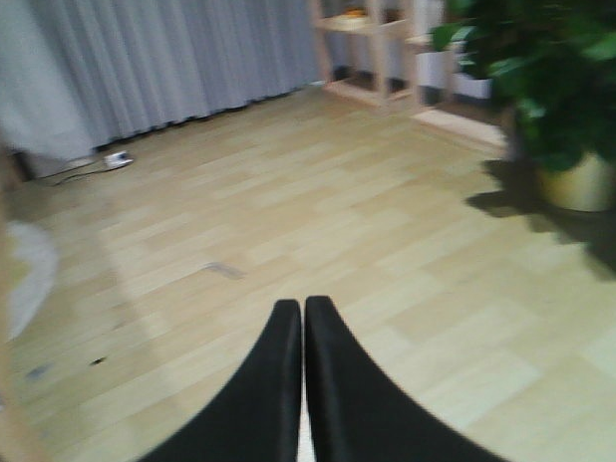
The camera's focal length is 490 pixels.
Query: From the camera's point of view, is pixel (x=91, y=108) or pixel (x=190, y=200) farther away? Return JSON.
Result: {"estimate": "pixel (x=91, y=108)"}
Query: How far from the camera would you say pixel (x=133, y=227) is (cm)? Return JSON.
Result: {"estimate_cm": 219}
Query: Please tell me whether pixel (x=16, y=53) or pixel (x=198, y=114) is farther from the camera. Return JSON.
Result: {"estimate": "pixel (x=198, y=114)"}
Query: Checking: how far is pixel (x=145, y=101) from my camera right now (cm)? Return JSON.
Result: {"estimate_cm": 313}
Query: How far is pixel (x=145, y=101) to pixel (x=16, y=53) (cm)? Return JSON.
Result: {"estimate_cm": 76}
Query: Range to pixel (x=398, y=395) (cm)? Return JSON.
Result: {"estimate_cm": 9}
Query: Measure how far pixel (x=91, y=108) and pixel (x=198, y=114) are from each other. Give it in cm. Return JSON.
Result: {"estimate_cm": 67}
